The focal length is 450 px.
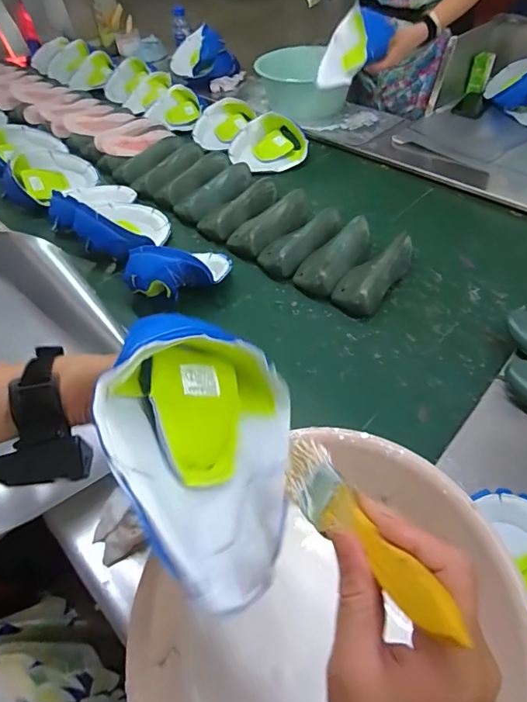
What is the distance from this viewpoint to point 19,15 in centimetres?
175.2

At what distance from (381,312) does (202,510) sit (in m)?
0.58

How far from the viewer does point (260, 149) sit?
46.60 inches

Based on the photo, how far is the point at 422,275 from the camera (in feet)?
2.82

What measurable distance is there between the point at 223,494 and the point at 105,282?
25.62 inches

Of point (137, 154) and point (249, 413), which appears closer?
point (249, 413)

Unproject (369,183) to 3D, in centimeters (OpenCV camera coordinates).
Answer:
(27.1, -43.1, 109.7)

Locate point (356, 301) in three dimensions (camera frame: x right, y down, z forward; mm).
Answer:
(165, -90, 781)

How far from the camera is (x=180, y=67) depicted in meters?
1.50

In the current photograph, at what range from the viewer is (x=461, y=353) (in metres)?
0.72

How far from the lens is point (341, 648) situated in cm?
22.4

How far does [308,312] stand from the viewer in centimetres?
81.5

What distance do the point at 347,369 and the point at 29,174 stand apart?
896 mm

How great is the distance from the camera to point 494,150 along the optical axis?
1.12 metres

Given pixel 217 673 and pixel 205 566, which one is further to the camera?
pixel 217 673

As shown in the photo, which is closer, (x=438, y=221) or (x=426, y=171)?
(x=438, y=221)

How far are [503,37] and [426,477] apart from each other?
60.58 inches

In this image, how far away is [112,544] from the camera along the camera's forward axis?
52.7 cm

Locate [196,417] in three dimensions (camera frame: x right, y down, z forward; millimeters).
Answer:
(-49, 47, 340)

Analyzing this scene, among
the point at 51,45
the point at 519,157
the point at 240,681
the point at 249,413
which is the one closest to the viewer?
the point at 249,413

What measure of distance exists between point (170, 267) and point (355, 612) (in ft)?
2.08

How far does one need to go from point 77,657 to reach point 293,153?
1119mm

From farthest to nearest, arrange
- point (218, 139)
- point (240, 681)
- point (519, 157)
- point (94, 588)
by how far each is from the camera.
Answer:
point (218, 139) > point (519, 157) > point (94, 588) > point (240, 681)
